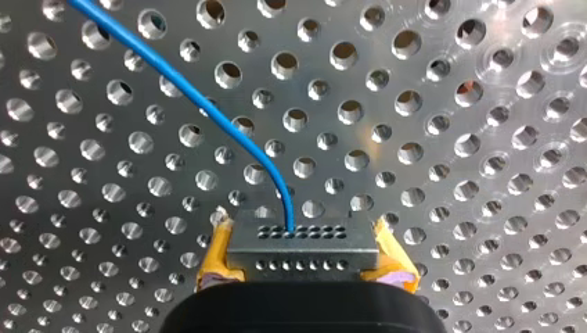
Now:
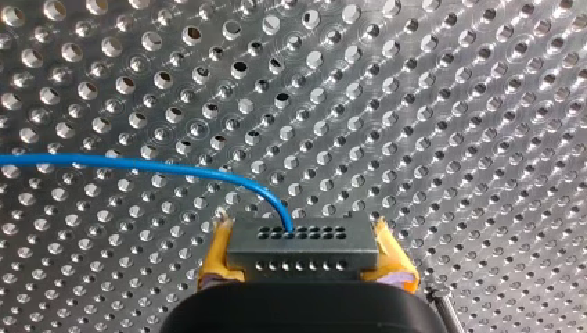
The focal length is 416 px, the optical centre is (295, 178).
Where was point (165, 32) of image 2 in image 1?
out of view
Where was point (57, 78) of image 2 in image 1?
out of view
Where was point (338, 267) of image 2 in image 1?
moved
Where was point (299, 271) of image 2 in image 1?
moved
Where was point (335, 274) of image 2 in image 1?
moved
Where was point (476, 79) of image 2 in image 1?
out of view
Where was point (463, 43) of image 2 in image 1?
out of view
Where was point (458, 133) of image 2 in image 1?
out of view
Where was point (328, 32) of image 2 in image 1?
out of view
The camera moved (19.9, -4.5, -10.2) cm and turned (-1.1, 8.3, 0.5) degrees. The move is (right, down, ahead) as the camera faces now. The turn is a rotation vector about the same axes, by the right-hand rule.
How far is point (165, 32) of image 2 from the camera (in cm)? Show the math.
Same point in image 1: out of view, so can't triangulate
Estimated depth ≈ 20.6 cm
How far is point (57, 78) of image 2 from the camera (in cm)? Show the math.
Same point in image 1: out of view, so can't triangulate
Estimated depth ≈ 21.5 cm
